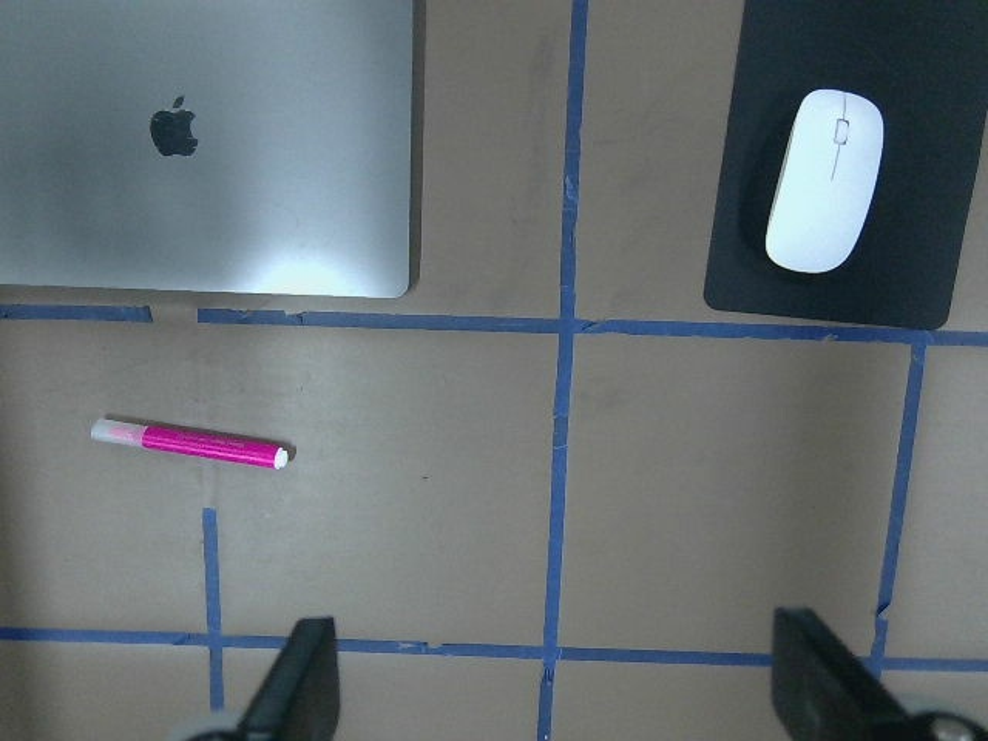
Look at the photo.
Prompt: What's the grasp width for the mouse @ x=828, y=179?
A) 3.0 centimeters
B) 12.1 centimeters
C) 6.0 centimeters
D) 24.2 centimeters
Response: C)

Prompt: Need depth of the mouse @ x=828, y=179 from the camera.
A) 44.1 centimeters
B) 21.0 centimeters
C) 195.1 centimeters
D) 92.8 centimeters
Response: A)

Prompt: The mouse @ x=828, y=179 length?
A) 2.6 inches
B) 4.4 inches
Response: B)

